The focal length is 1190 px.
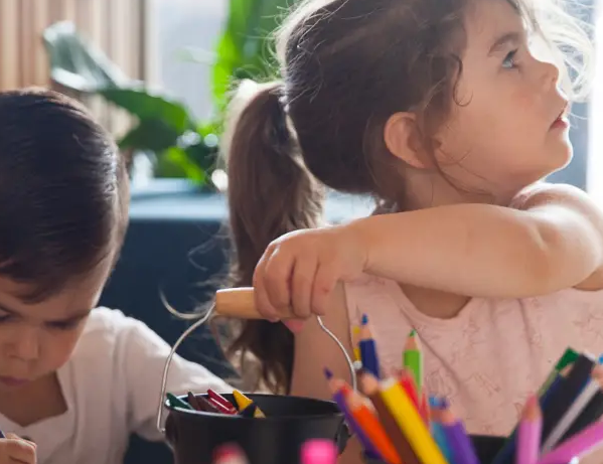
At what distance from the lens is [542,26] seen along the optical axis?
1141 mm

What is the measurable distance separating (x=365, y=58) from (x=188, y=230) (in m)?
0.47

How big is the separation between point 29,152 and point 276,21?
1052 mm

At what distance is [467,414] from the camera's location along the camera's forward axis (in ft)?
3.46

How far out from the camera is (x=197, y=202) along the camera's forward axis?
1646 millimetres

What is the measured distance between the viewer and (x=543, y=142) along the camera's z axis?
1.04 meters

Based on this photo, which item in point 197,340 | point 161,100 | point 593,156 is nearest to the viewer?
point 197,340

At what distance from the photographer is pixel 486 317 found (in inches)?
42.1

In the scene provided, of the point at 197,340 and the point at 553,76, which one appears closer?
the point at 553,76

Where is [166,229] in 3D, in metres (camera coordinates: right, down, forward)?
(-0.17, 0.00, 1.47)

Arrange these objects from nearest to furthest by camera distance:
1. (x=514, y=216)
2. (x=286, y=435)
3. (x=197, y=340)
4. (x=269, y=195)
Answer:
(x=286, y=435), (x=514, y=216), (x=269, y=195), (x=197, y=340)

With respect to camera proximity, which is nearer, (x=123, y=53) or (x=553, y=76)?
(x=553, y=76)

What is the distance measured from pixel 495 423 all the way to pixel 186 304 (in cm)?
52

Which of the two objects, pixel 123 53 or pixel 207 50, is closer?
pixel 123 53

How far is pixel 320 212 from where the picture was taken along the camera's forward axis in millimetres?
1193

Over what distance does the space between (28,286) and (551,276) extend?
17.3 inches

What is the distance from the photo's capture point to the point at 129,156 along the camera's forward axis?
1887 mm

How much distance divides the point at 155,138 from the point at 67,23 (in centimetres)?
24

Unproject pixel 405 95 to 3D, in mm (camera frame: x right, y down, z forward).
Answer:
(92, -121, 1063)

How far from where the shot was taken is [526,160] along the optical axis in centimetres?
104

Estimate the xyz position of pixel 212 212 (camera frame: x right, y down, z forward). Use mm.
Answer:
(-113, -24, 1518)

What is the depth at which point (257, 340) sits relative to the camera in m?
1.14

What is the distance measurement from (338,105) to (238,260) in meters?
0.20
